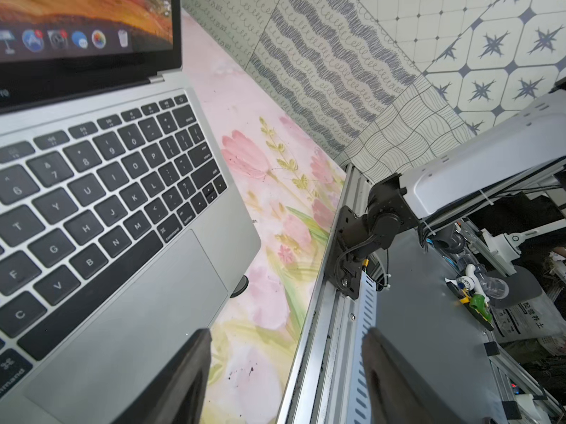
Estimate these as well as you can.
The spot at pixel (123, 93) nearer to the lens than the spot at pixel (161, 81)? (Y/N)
Y

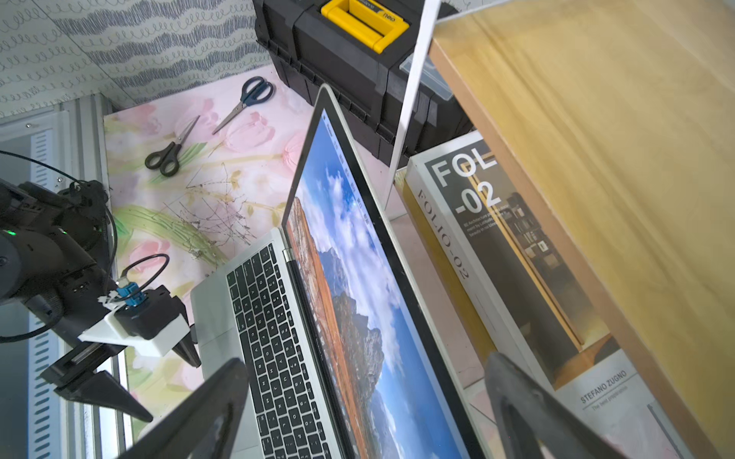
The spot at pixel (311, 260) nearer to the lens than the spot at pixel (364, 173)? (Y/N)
N

